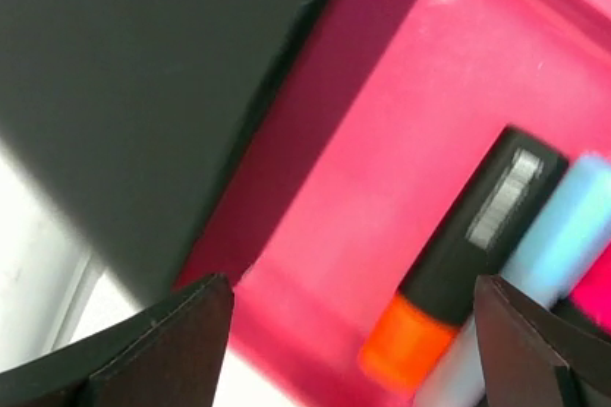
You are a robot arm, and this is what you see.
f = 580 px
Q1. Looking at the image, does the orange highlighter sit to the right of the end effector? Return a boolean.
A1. true

